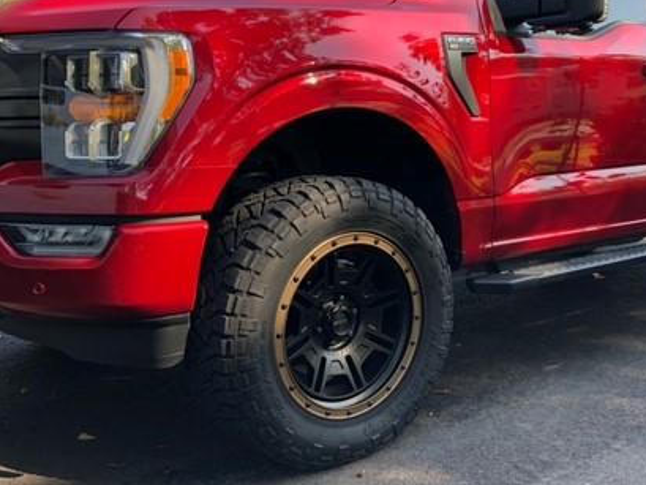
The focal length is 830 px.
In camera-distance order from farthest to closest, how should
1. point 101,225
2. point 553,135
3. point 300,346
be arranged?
point 553,135
point 300,346
point 101,225

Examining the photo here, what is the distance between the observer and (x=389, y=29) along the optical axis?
2.71 meters

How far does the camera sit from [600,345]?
4.01 metres

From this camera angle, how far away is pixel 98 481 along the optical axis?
268 cm

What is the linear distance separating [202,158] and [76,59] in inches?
16.9

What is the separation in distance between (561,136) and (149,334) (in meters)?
1.82

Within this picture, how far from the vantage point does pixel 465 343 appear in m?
4.09

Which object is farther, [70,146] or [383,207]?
[383,207]

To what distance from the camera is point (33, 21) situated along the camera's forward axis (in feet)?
7.74

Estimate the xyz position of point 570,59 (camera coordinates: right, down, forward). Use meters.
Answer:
(0.99, -0.73, 3.23)

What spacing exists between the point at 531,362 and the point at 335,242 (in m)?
1.56

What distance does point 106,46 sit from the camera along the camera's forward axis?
227 centimetres

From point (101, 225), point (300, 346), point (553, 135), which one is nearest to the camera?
point (101, 225)

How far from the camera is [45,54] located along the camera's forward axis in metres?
2.32

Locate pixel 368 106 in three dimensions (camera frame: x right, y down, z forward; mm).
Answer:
(148, -437, 2647)

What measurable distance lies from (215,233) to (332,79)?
59cm

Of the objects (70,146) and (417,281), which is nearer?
(70,146)

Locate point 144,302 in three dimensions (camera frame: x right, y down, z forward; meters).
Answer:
(-0.48, 0.16, 2.29)

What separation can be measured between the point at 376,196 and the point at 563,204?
1017mm

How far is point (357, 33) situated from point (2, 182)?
3.78ft

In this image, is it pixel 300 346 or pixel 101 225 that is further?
pixel 300 346

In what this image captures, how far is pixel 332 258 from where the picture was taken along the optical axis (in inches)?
108

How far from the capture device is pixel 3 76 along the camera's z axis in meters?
2.38
